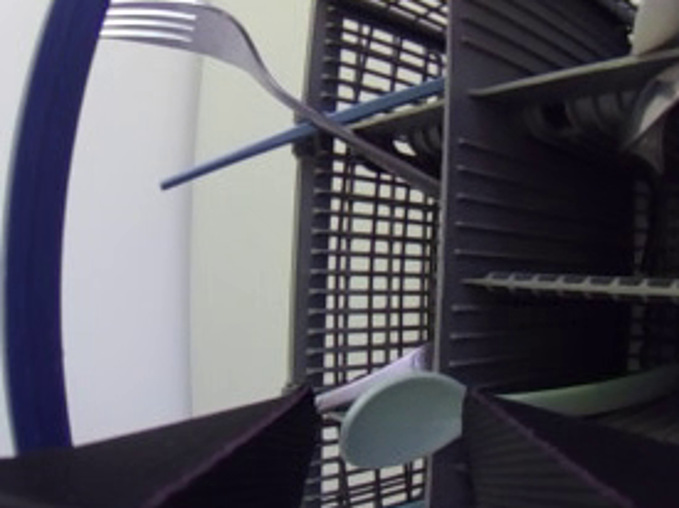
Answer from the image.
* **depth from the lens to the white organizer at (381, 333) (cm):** No white organizer in view.
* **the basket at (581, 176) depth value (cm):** 17
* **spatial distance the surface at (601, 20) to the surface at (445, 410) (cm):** 14
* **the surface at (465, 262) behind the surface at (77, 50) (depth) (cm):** 6
